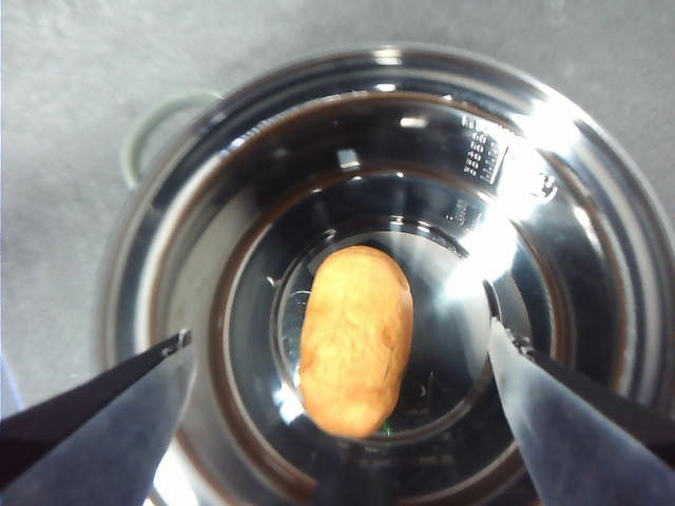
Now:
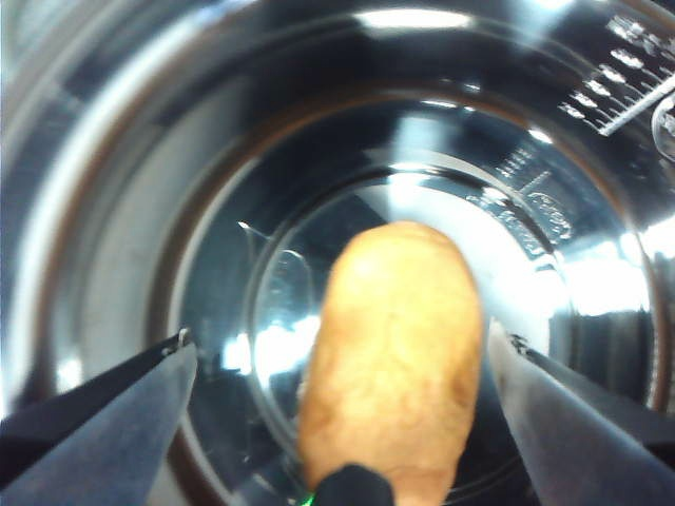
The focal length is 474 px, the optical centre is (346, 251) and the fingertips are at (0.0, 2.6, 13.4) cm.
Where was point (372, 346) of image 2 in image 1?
[334, 316]
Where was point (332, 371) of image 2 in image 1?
[312, 332]
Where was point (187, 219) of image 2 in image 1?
[233, 262]
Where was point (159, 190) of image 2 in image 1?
[215, 245]
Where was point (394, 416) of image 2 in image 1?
[348, 354]
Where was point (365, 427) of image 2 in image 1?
[331, 361]
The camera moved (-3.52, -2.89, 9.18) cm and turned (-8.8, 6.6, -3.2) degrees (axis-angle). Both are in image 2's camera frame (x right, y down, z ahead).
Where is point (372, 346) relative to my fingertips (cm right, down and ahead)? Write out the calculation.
Match in image 1: (334, 316)
Lens distortion: small
Without the rotation = (334, 316) rotated by (8.8, -6.6, 3.2) degrees = (278, 241)
Disparity in y = 241 - 346 = -105 px
Pixels from centre = 241 - 251 = -10 px
Depth = (focal length × move down - pixels from centre × move ahead) / disparity = (474 × (-2.89) - (-10) × 9.18) / (-105) = (-1369.86 - (-91.8)) / (-105) = -1278.06 / (-105) = 12.2 cm
Right of the camera = (x - centre x) × depth / focal length = (372 - 346) × 12.2 / 474 = 0.7 cm
Down from the camera = (y - centre y) × depth / focal length = (346 - 251) × 12.2 / 474 = 2.4 cm
Offset = (right, down, depth) - fingertips = (0.7, 2.4, 12.2) - (0.0, 2.6, 13.4) = (0.7, -0.2, -1.2) cm
If I closed now, would that point be between the fingertips? yes
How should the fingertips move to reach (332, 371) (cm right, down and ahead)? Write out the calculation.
Match in image 1: (312, 332)
Lens distortion: small
Without the rotation = (312, 332) rotated by (8.8, -6.6, 3.2) degrees = (255, 256)
Disparity in y = 256 - 371 = -115 px
Pixels from centre = 256 - 251 = 5 px
Depth = (focal length × move down - pixels from centre × move ahead) / disparity = (474 × (-2.89) - 5 × 9.18) / (-115) = (-1369.86 - 45.9) / (-115) = -1415.76 / (-115) = 12.3 cm
Right of the camera = (x - centre x) × depth / focal length = (332 - 346) × 12.3 / 474 = -0.4 cm
Down from the camera = (y - centre y) × depth / focal length = (371 - 251) × 12.3 / 474 = 3.1 cm
Offset = (right, down, depth) - fingertips = (-0.4, 3.1, 12.3) - (0.0, 2.6, 13.4) = (-0.4, 0.5, -1.1) cm
If I closed now, would that point be between the fingertips? yes
